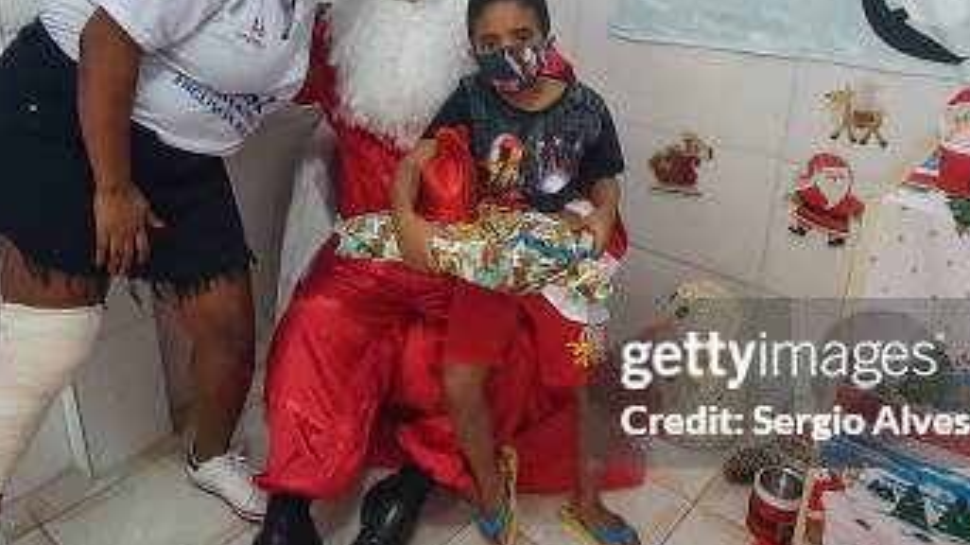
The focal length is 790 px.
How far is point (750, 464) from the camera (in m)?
1.490
